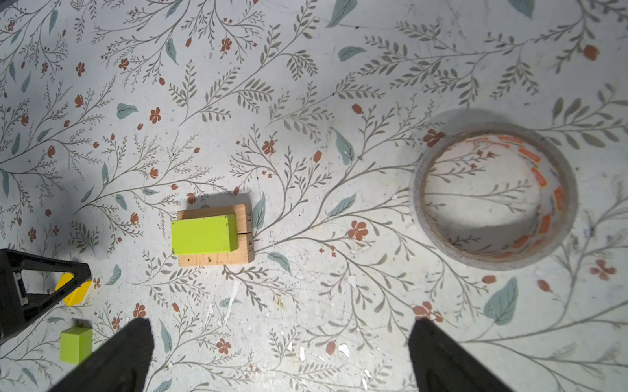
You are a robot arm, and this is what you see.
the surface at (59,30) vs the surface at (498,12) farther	surface at (59,30)
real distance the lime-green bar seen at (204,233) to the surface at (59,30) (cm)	36
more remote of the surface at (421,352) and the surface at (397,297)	surface at (397,297)
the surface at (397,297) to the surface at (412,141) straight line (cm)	12
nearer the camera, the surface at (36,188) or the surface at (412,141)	surface at (412,141)
